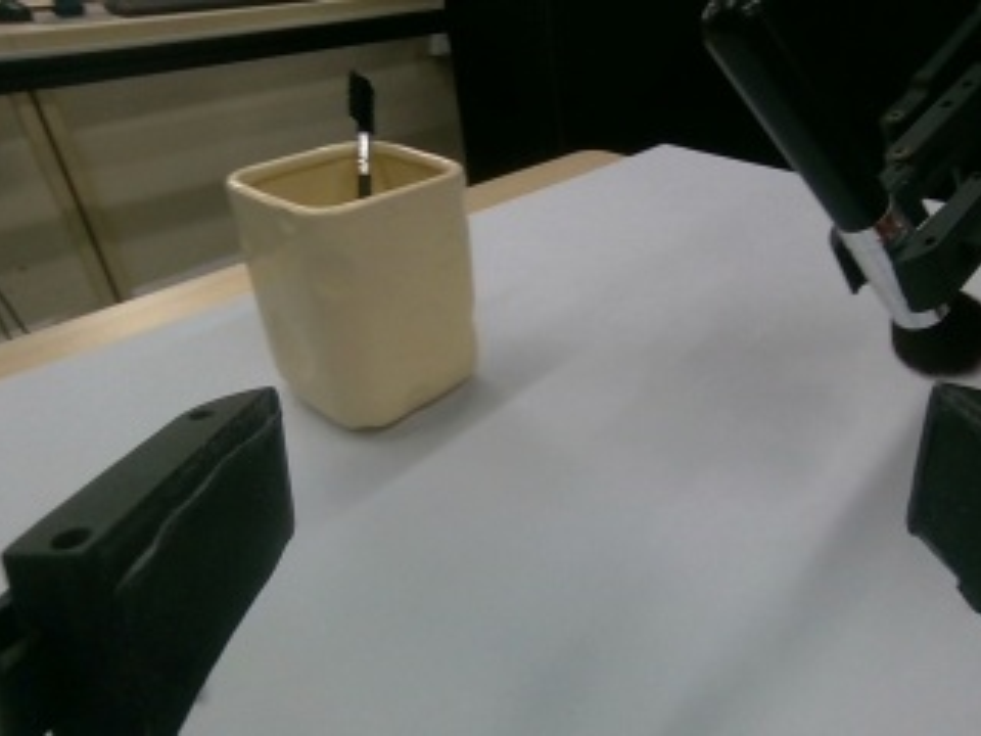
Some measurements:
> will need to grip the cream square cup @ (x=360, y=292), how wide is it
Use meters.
A gripper closing on the cream square cup @ (x=360, y=292) needs an opening of about 0.094 m.
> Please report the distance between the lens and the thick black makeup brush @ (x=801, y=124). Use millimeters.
The thick black makeup brush @ (x=801, y=124) is at a depth of 169 mm.
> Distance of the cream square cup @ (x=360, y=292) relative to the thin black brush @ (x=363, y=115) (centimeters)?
A string stretched from the thin black brush @ (x=363, y=115) to the cream square cup @ (x=360, y=292) would measure 10.5 cm.
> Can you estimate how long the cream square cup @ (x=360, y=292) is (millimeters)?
Lengthwise, the cream square cup @ (x=360, y=292) comes in at around 133 mm.
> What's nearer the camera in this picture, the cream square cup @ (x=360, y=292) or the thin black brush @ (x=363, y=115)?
In this photo, of the cream square cup @ (x=360, y=292) and the thin black brush @ (x=363, y=115), the one closer to the camera is the cream square cup.
